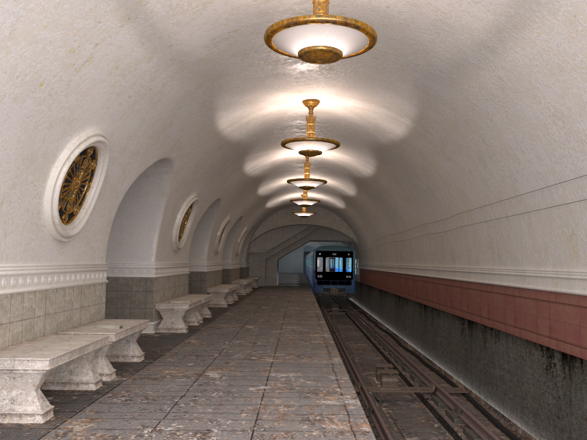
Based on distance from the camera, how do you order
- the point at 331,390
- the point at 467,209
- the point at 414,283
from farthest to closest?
the point at 414,283 > the point at 467,209 > the point at 331,390

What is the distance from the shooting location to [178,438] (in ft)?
14.5

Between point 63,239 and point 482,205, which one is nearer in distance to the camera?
point 63,239

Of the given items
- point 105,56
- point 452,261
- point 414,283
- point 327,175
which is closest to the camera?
point 105,56

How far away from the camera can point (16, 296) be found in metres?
5.55

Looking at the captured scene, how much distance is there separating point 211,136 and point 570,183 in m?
5.98

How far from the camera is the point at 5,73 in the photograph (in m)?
4.47

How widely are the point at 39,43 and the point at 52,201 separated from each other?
1835mm

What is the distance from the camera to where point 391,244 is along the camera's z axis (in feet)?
63.1

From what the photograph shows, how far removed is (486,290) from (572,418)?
3.12 meters

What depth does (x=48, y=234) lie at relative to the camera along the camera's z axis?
617cm

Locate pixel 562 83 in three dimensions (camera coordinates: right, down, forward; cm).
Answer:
(248, -127, 554)

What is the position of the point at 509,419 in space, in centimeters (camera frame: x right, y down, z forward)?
(312, 289, 871)

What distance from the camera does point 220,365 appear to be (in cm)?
751

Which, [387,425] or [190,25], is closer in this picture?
[190,25]

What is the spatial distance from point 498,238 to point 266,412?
522cm

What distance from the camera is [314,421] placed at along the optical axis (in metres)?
4.90

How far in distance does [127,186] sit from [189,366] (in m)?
2.59

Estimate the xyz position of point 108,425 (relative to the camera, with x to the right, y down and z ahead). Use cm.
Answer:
(-142, 159, 474)

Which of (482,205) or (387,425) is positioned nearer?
(387,425)

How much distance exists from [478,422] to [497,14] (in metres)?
5.24

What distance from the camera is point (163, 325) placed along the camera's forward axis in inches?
426

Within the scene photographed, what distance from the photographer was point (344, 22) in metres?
4.93
